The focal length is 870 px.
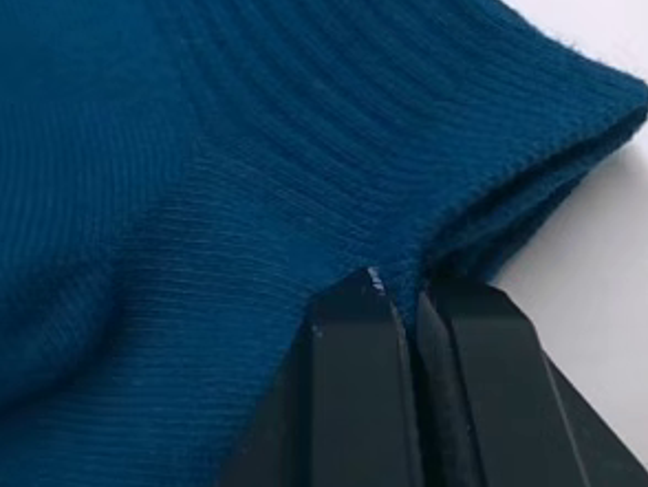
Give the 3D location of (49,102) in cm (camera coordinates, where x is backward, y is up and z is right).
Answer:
(-11.3, 1.9, -3.6)

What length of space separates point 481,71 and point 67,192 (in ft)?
0.175

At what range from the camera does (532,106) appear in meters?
0.102

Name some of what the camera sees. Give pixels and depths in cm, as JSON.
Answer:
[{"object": "ribbed cuff", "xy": [349, 100], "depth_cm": 10.8}]

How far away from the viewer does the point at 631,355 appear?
0.103m

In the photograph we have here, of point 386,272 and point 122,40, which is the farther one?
point 122,40

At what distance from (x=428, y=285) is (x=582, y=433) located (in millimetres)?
23

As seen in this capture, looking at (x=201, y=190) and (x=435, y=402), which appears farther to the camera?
(x=201, y=190)

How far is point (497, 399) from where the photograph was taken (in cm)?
6.9

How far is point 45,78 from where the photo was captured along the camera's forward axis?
0.378 ft

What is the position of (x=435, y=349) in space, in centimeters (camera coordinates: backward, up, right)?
(-7.6, -0.9, 1.0)

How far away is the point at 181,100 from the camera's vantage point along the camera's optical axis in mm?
112

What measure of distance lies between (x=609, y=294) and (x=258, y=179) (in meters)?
0.045

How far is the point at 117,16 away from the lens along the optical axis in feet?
0.387

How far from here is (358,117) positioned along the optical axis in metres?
0.107

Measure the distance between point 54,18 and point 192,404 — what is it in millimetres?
58

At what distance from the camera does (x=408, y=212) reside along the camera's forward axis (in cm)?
9.9
